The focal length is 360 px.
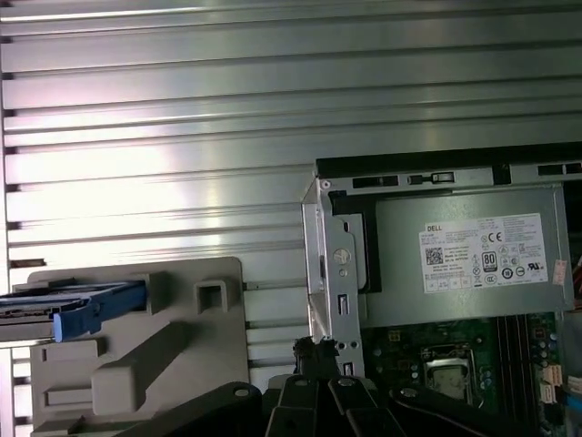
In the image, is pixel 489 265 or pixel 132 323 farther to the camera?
pixel 132 323

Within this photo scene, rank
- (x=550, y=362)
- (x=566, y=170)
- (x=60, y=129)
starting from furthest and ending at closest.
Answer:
(x=60, y=129)
(x=550, y=362)
(x=566, y=170)

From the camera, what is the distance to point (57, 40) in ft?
1.25

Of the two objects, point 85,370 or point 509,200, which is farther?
point 85,370

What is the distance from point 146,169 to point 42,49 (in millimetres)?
172

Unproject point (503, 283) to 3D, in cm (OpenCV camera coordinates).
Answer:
(13.0, 3.7, 21.7)

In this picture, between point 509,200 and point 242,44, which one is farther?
point 242,44

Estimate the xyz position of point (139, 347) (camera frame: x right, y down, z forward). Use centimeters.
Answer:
(-11.4, 9.4, 26.9)

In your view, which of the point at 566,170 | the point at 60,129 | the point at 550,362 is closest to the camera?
the point at 566,170

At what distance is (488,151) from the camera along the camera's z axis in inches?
8.28

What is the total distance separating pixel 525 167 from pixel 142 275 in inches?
12.19

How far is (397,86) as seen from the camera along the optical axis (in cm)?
38.3

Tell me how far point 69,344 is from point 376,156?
338 mm

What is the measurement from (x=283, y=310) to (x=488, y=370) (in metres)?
0.21

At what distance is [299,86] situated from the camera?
1.250 feet

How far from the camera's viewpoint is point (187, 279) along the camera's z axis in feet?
1.20

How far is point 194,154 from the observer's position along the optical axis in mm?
377

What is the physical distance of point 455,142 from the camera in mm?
381

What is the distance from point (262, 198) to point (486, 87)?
0.27m

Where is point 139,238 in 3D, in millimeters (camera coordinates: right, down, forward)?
(-157, 16, 372)

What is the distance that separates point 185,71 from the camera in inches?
14.98

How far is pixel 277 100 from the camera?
38.0 cm
